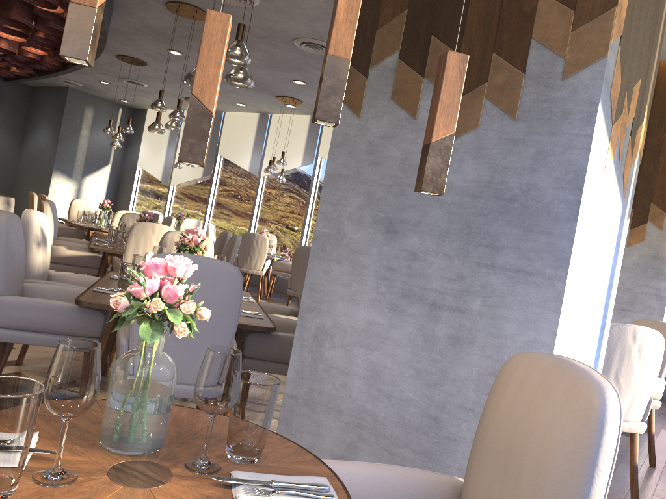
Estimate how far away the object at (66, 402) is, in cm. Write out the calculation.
Edges: (79, 337), (57, 487)
Physical size ≈ 27.0 cm
Size in the image = √((79 - 57)² + (487 - 337)²) = 152 px
Focal length ≈ 580 px
Depth = focal length · physical size / size in the image = 580 · 27.0 / 152 = 103.0 cm
